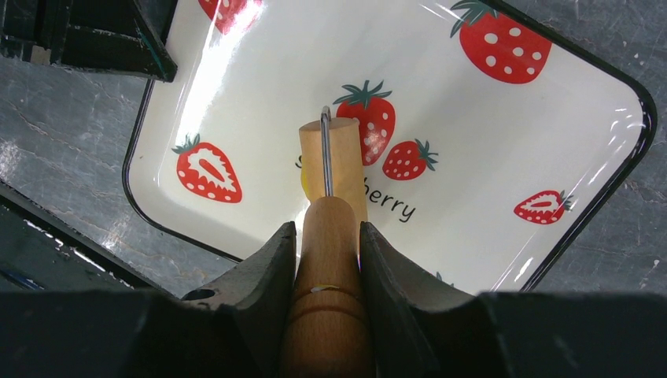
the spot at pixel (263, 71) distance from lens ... 10.0 in.
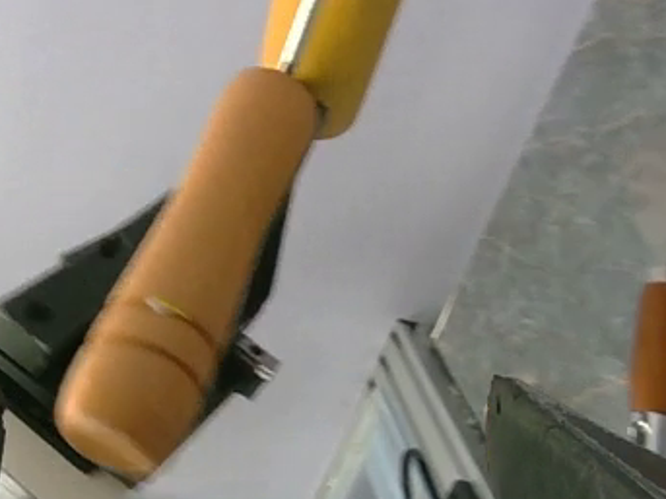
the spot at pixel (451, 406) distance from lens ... 27.7 in.
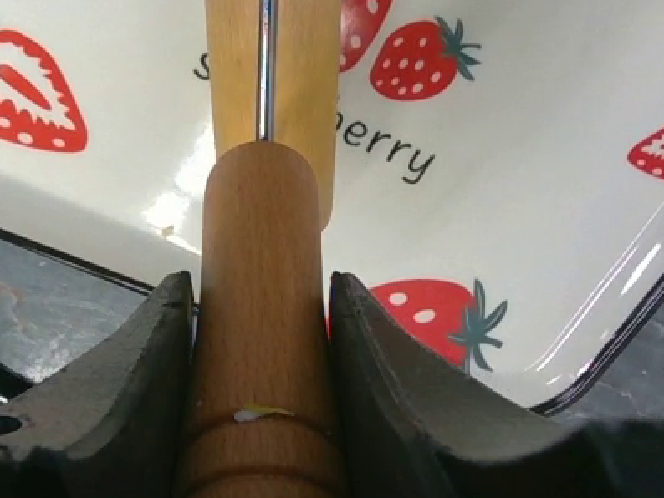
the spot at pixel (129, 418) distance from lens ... 3.0 in.
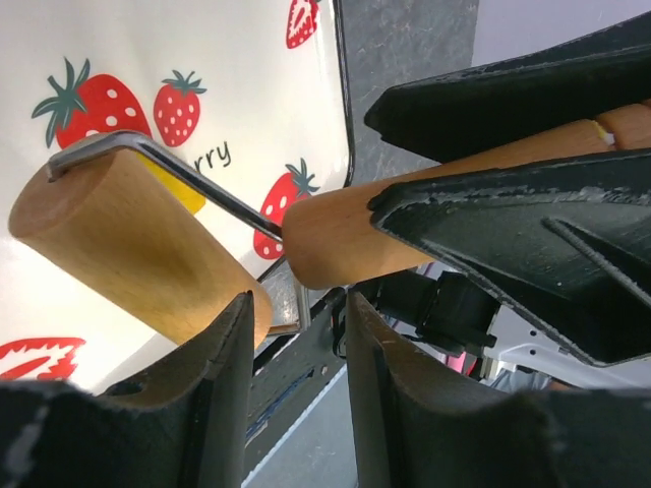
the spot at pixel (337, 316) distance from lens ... 19.3 in.
